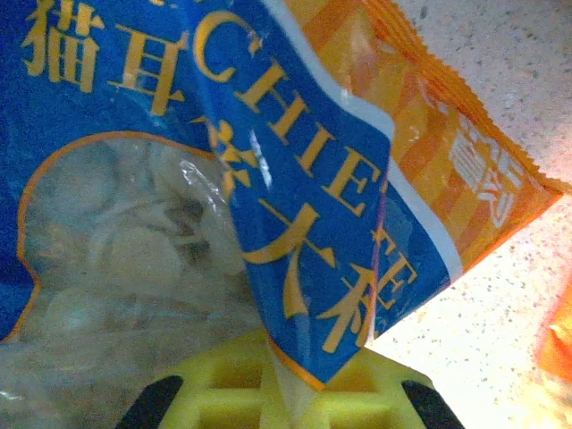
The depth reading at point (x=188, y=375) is 6.4 centimetres.
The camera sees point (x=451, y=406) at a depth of 19.6 centimetres.
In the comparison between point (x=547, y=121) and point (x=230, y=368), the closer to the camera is point (x=230, y=368).
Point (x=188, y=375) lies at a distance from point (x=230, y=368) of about 0.9 centimetres.
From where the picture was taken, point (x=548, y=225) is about 19.4 centimetres away.
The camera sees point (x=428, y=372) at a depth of 18.7 centimetres.
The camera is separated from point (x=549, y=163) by 18.7 centimetres.
